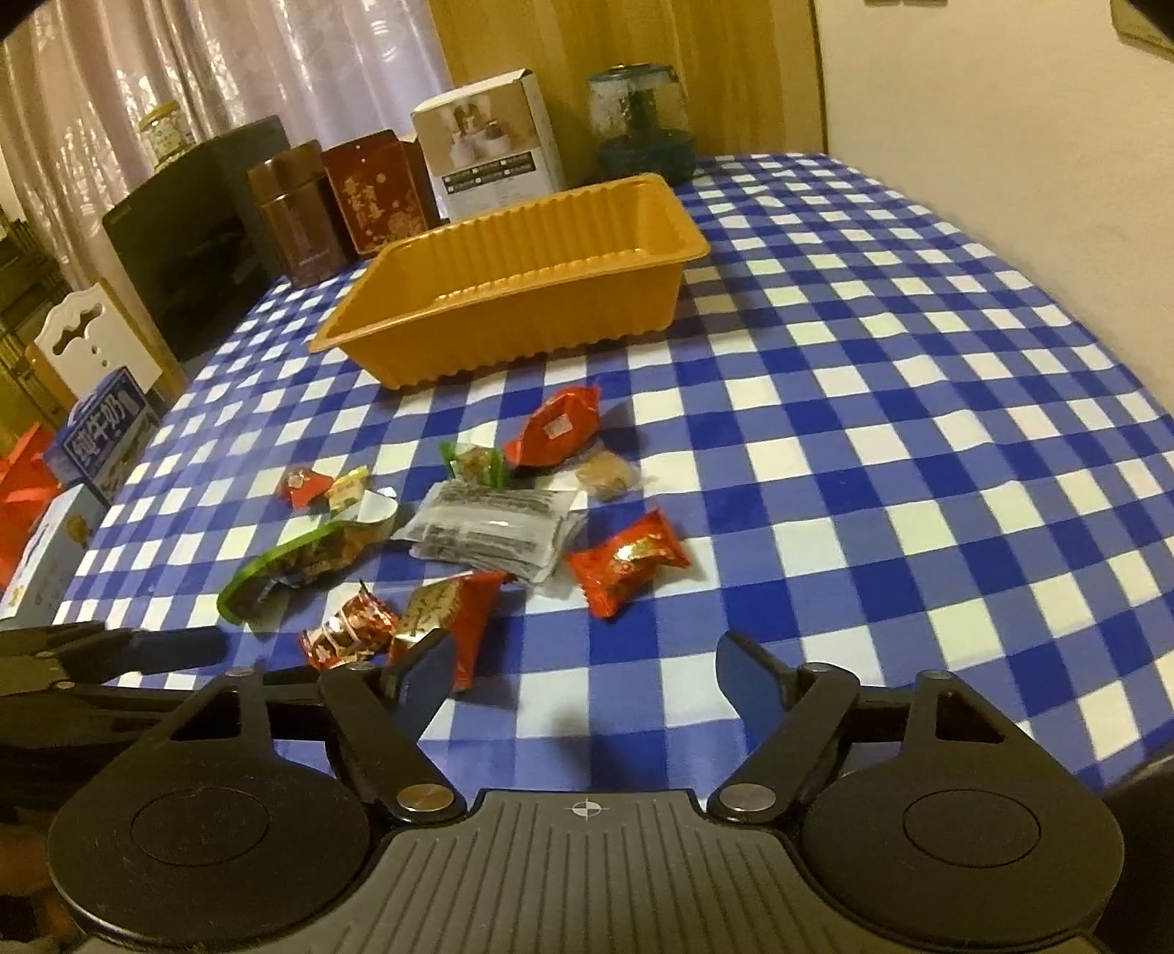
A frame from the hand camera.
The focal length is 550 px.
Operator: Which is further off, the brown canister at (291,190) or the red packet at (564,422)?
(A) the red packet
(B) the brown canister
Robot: (B) the brown canister
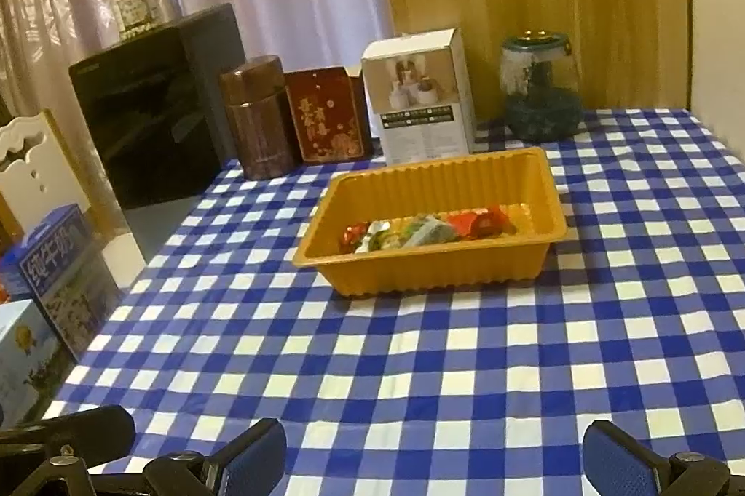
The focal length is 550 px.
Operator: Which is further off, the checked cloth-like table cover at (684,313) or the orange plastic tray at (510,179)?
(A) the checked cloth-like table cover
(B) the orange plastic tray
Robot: (B) the orange plastic tray
